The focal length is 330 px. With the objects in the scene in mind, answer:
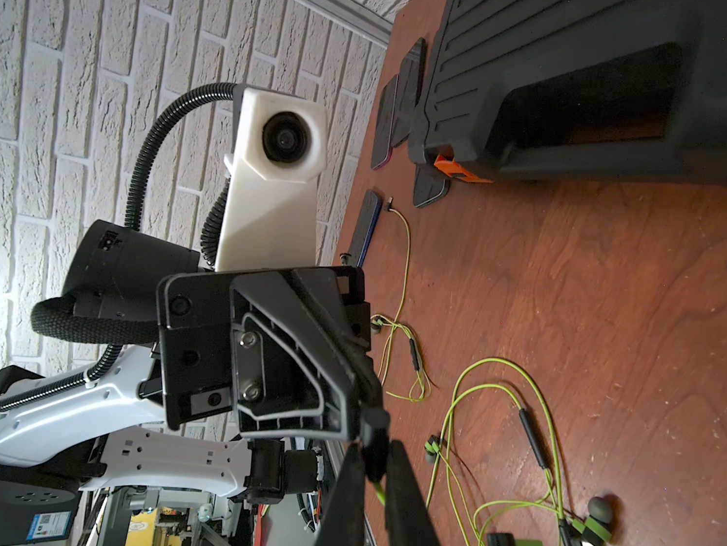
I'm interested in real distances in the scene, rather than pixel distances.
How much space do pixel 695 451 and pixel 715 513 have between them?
0.078ft

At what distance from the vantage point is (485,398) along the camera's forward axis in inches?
11.07

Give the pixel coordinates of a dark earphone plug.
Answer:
(373, 468)

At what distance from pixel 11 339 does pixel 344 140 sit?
74.7 cm

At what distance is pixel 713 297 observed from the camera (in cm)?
15.6

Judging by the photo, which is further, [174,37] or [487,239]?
[174,37]

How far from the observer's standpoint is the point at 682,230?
17.2cm

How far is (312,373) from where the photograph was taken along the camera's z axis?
117 millimetres

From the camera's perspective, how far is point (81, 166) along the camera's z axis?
0.617m

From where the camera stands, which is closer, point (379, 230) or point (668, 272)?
point (668, 272)

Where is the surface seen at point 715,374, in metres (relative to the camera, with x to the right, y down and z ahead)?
(0.171, 0.046, 0.152)

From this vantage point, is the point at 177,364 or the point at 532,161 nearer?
the point at 177,364

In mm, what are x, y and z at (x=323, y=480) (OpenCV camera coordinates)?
(-67, 332, 570)

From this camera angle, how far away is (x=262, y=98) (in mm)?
139

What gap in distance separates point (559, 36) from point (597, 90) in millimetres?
35

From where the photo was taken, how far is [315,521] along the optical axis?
568 mm

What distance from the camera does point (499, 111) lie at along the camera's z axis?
0.726 feet

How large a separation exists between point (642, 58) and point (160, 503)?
2.141 ft
